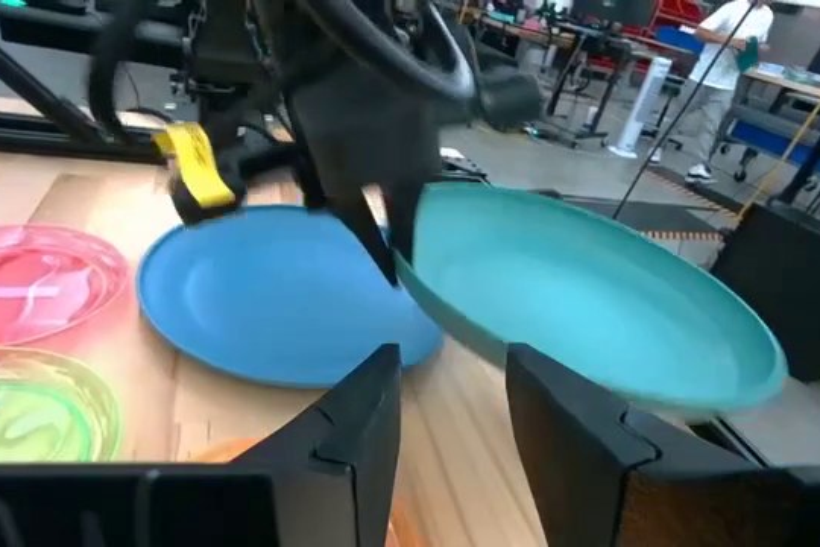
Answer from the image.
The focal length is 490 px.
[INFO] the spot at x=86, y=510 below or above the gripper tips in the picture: Below.
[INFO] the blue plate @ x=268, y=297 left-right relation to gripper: Left.
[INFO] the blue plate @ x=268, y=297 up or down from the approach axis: Down.
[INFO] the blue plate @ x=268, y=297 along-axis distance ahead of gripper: 28 cm.
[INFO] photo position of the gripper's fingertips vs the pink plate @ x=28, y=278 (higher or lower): Lower.
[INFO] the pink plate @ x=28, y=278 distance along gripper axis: 25 cm.
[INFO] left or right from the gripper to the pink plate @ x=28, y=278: Left.
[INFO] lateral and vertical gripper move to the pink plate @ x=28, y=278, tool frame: 31 cm left, then 8 cm down.
